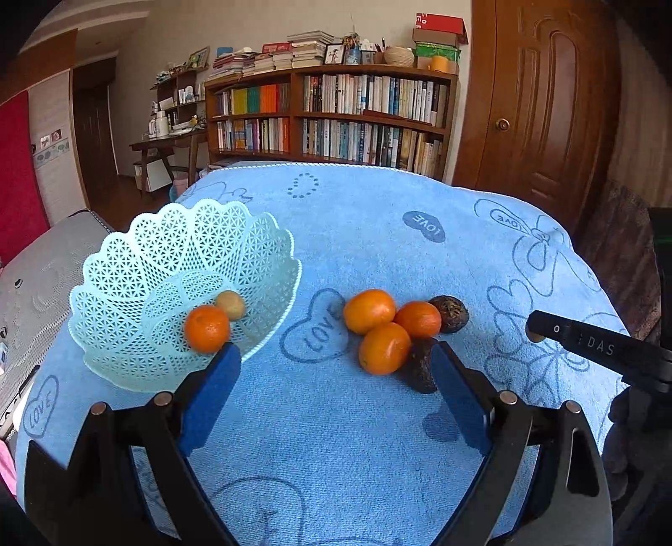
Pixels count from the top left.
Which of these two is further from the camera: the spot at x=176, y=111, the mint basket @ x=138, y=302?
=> The farther one is the spot at x=176, y=111.
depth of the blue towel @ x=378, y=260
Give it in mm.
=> The blue towel @ x=378, y=260 sits about 289 mm away.
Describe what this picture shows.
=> A gripper reaches over a table with a blue cloth that holds a light blue-green openwork basket and several orange and dark fruits, with bookshelves and a wooden door in the background.
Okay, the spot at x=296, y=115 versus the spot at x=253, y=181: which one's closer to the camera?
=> The spot at x=253, y=181 is the nearer one.
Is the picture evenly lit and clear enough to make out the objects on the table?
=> Yes, the indoor light is fairly even and the objects on the table are clear enough to make out.
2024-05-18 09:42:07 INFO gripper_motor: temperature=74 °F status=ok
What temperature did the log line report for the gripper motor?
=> 74 °F
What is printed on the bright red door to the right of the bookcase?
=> The door to the right of the bookcase is brown wood, not bright red, and no printing is visible on it.
